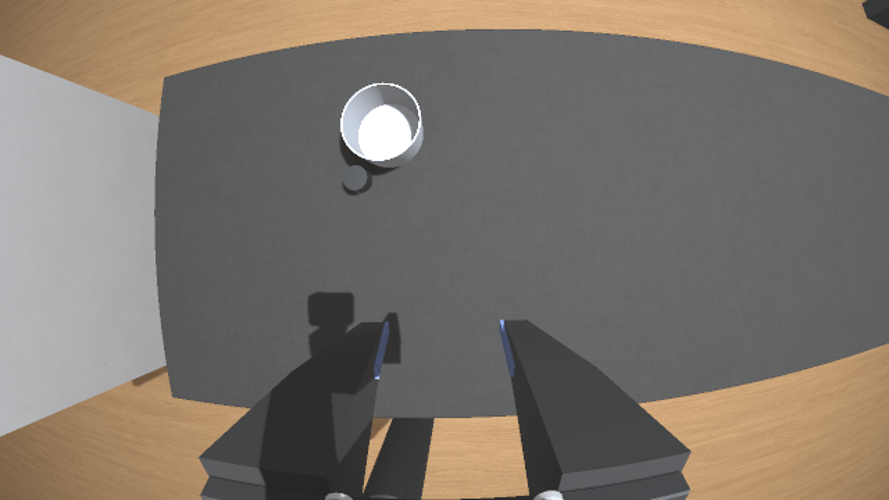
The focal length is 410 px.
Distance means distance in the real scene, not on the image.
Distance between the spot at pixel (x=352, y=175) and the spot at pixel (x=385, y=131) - 74 mm
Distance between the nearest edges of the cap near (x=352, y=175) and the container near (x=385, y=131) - 10 mm
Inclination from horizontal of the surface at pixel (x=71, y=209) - 90 degrees
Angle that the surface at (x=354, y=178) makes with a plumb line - 90 degrees
